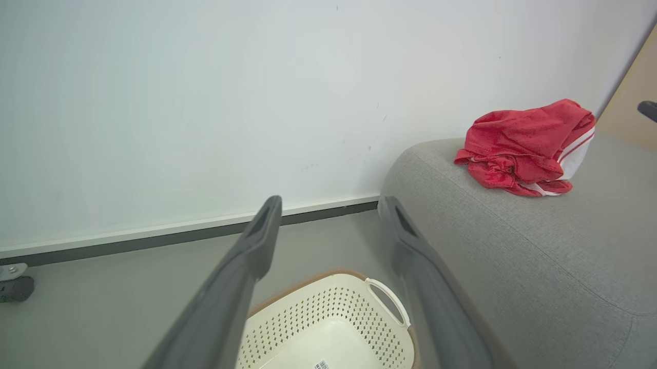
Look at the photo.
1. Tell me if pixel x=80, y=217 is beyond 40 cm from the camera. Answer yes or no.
Yes.
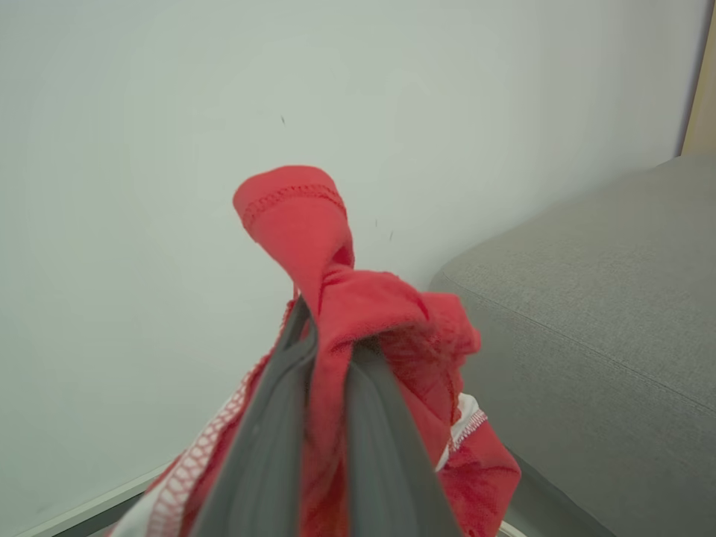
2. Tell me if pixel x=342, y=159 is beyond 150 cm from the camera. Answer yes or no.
No.
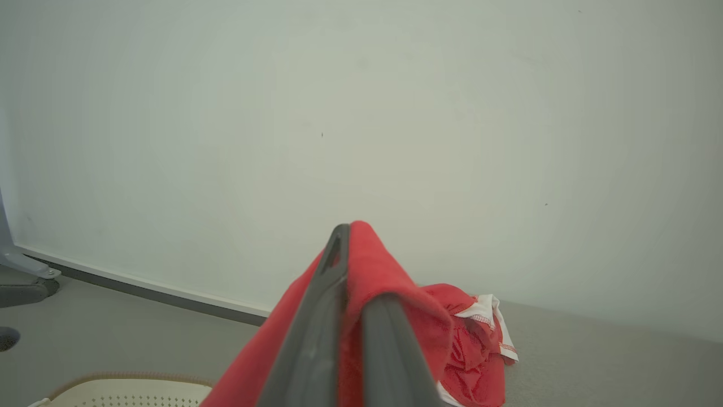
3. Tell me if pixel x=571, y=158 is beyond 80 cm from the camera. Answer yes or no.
No.
